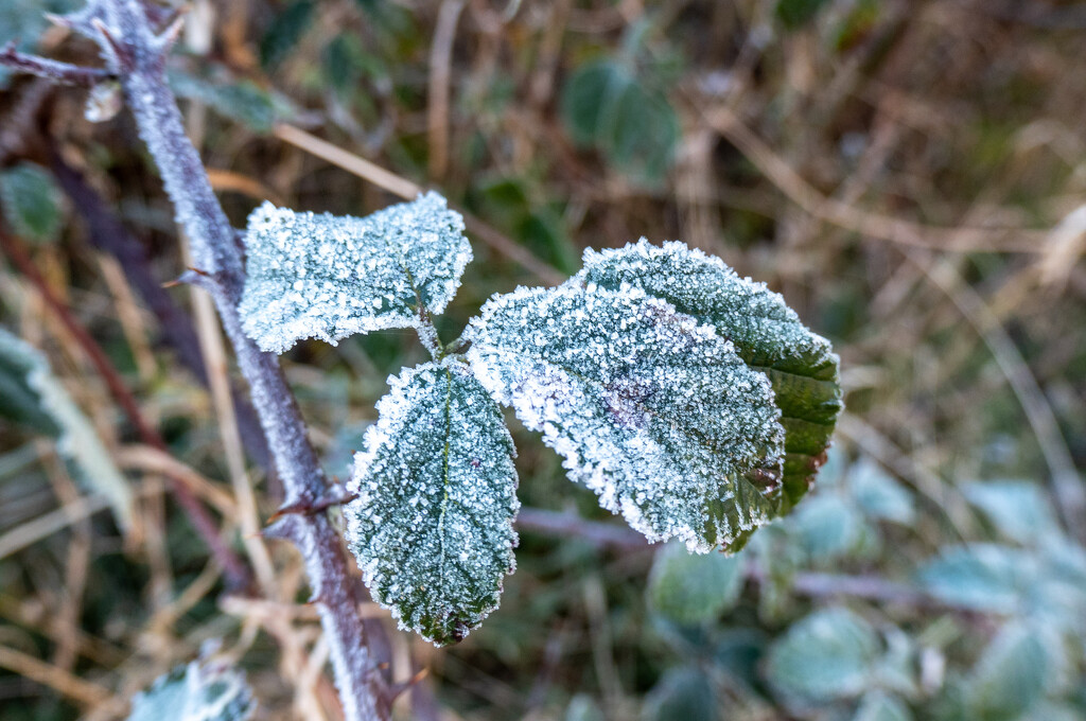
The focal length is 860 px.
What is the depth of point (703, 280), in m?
0.084
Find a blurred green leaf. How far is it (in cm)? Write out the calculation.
Position in the image: (622, 120)
Edges: (574, 73), (669, 168)
Size in pixels = sqrt((669 - 574)**2 + (168 - 73)**2) = 134 px
Real size ~ 3.4 cm
Depth = focal length * real size / size in pixels = 860 * 3.4 / 134 = 21.8 cm
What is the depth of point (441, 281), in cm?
8.6
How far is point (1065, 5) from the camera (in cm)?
29.3
